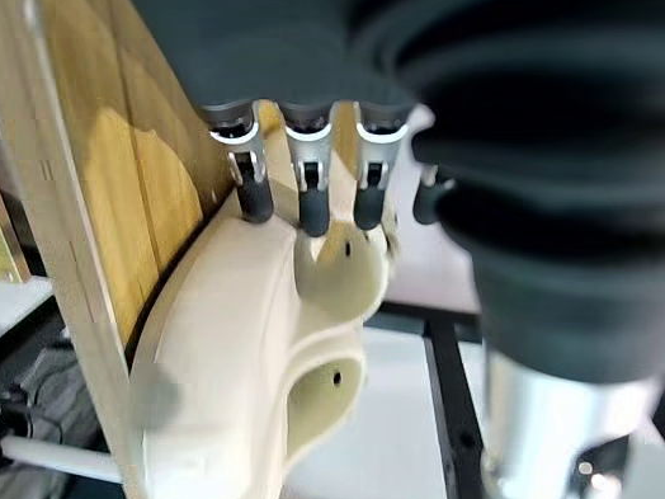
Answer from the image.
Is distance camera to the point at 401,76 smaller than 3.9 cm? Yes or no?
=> No
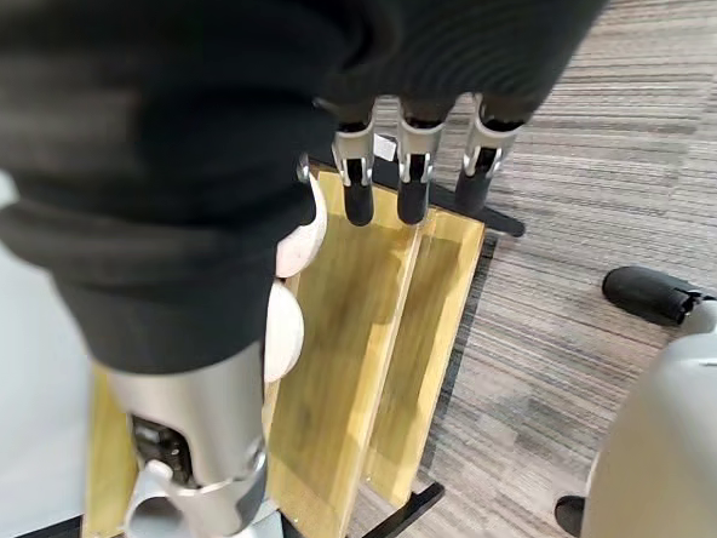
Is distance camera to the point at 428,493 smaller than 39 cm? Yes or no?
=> No
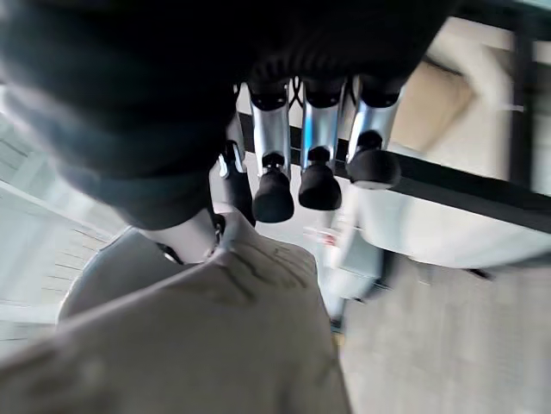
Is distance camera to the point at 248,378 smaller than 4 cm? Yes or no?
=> No
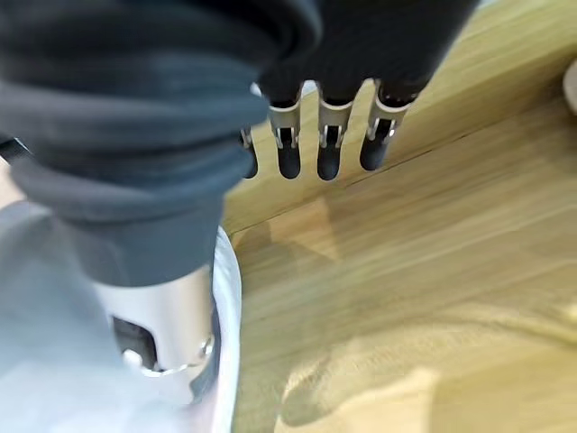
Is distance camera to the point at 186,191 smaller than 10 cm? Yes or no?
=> Yes
